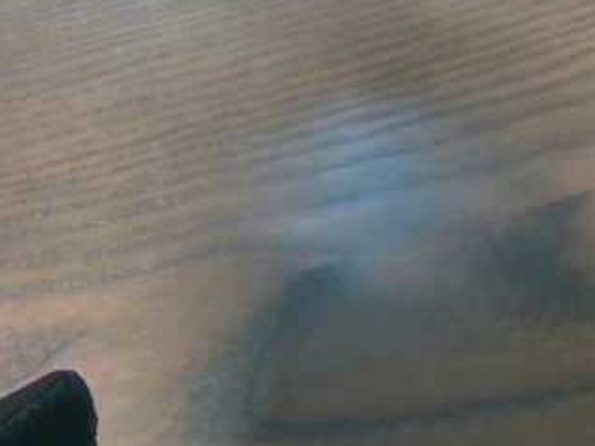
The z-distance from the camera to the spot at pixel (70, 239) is 20.4 cm.
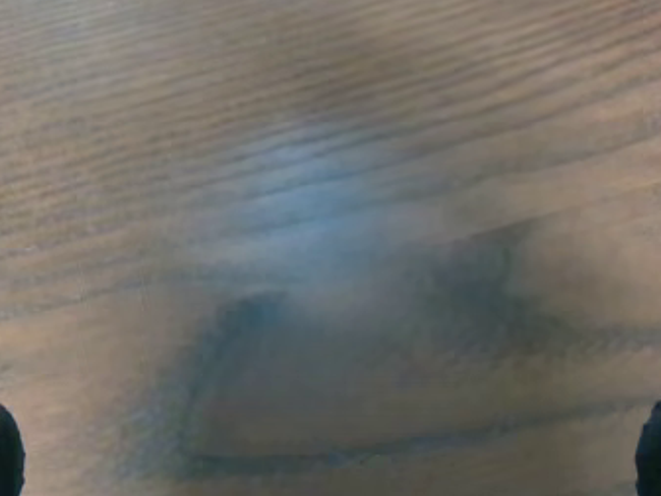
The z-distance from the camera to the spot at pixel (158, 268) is 18.9 cm.
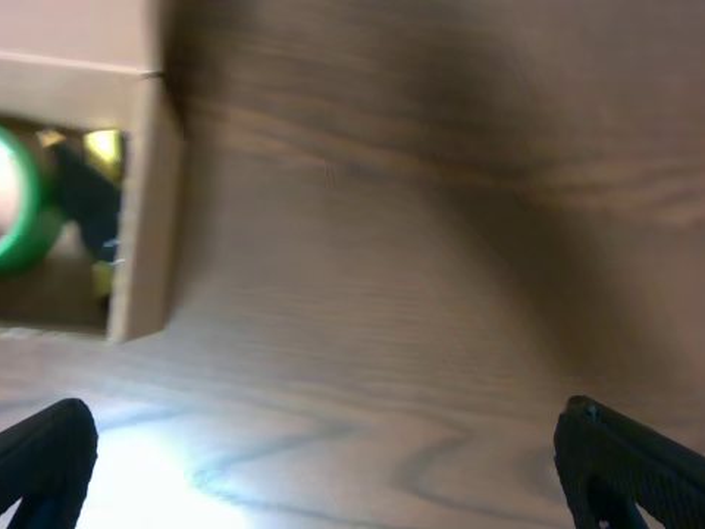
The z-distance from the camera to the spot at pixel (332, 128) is 35.0 cm.
